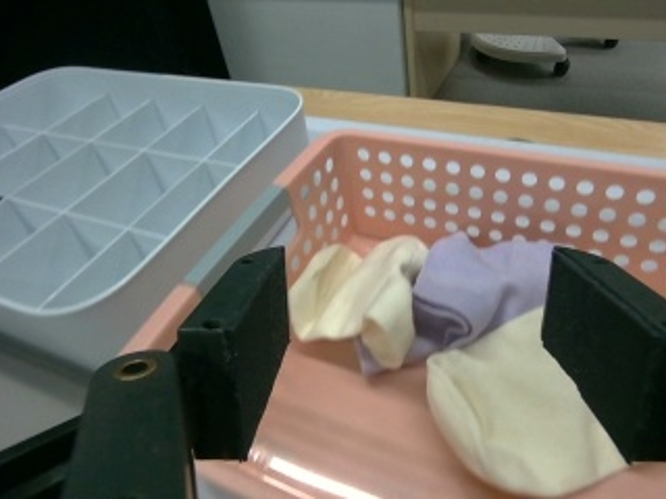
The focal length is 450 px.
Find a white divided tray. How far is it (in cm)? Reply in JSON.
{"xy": [125, 161], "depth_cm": 37.3}
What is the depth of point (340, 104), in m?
0.534
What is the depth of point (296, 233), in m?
0.279
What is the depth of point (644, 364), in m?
0.069
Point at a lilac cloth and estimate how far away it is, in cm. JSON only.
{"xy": [481, 285], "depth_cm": 23.8}
